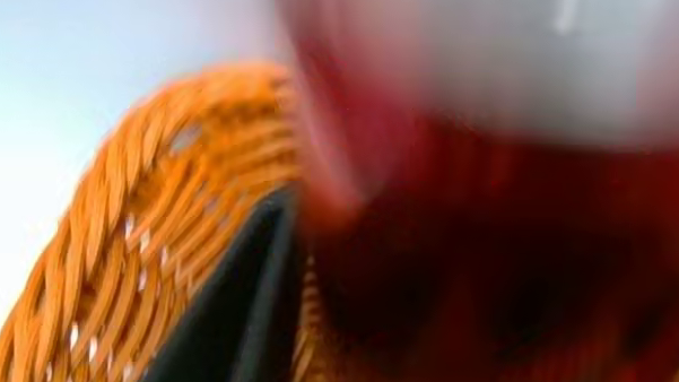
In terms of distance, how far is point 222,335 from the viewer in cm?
9.7

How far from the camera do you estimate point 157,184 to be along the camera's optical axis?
0.603ft

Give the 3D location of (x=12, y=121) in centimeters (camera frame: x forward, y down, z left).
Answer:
(25.1, -2.2, 10.4)

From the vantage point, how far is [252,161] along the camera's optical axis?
202 mm

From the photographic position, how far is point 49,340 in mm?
154

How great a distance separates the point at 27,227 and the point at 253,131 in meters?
0.136

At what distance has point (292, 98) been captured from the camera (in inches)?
7.71

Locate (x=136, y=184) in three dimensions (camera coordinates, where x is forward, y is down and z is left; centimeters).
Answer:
(17.9, -0.1, 4.7)

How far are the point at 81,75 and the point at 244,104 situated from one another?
0.060 m

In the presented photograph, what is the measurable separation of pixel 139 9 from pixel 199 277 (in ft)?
0.237

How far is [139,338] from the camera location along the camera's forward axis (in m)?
0.172

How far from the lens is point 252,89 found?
0.198 meters

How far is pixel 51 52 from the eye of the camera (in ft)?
0.727

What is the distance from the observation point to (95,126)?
0.243 meters

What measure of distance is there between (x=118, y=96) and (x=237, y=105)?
5.3cm

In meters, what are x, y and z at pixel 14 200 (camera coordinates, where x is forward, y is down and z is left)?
(0.289, 0.004, 0.120)
